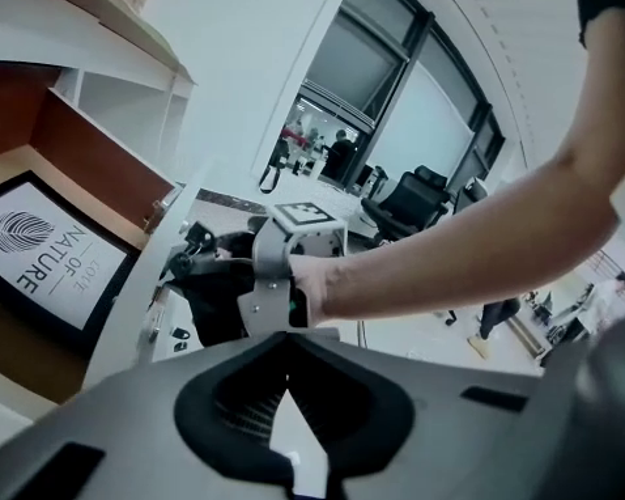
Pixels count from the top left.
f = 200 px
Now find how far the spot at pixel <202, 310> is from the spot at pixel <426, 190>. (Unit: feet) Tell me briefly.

It's about 7.0 ft.

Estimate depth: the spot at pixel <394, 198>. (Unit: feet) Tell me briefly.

6.1 ft, roughly.

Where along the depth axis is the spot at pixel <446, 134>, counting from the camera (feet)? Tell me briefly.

The depth is 6.9 ft.

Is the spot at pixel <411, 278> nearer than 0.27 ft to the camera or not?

Nope

